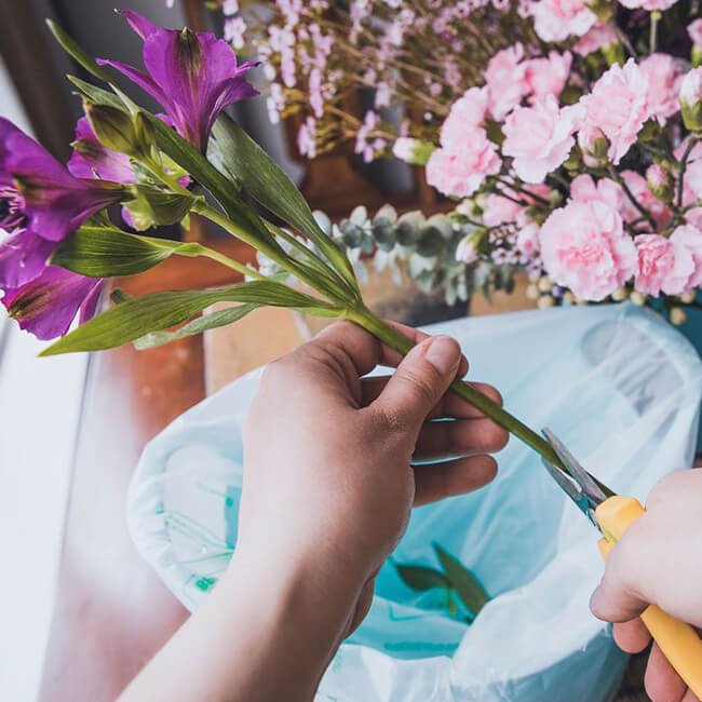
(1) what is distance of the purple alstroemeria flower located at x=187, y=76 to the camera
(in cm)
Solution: about 51.3 centimeters
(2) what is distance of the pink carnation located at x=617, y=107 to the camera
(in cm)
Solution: about 60.7 centimeters
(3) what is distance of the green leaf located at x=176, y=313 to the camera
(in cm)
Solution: about 53.5 centimeters
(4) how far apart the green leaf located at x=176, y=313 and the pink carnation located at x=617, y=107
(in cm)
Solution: about 23.7 centimeters
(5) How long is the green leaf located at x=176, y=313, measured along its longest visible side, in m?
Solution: about 0.126 meters
